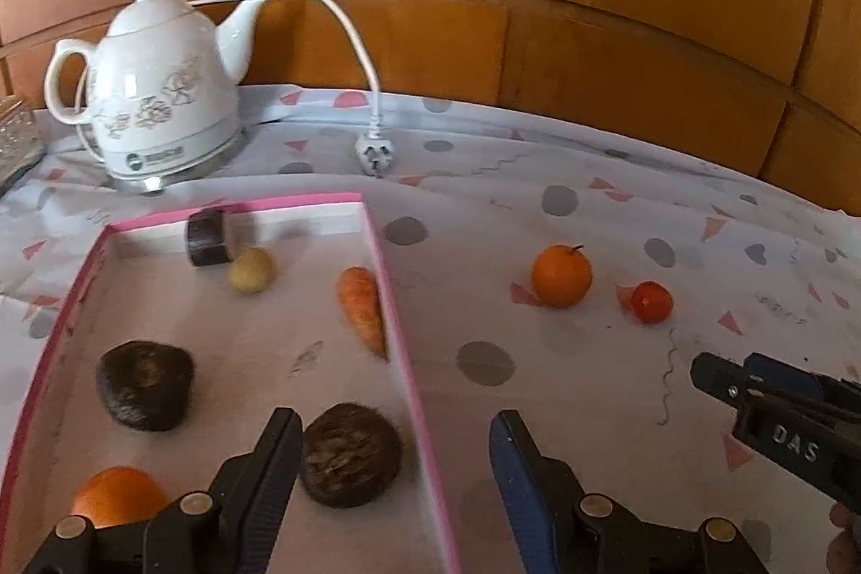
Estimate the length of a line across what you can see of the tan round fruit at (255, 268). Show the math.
Actual span ≈ 2.8 cm
Edges: (235, 289), (270, 254)
Span in the image = sqrt((270 - 235)^2 + (289 - 254)^2) = 49 px
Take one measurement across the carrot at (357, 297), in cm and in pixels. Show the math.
Actual span ≈ 4.3 cm
Edges: (353, 267), (365, 345)
Span in the image = sqrt((365 - 353)^2 + (345 - 267)^2) = 79 px
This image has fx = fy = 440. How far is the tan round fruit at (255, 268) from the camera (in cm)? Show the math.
Distance from the camera = focal length * actual span / span in the image = 440 * 2.8 / 49 = 25.1 cm
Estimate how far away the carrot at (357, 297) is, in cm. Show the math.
Distance from the camera = focal length * actual span / span in the image = 440 * 4.3 / 79 = 23.9 cm
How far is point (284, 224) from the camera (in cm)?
28.3
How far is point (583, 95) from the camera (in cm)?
41.8
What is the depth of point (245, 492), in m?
0.08
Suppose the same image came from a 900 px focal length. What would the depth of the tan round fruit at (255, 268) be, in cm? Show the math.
Distance from the camera = focal length * actual span / span in the image = 900 * 2.8 / 49 = 51.4 cm
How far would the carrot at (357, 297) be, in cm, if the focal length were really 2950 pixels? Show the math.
Distance from the camera = focal length * actual span / span in the image = 2950 * 4.3 / 79 = 160.6 cm
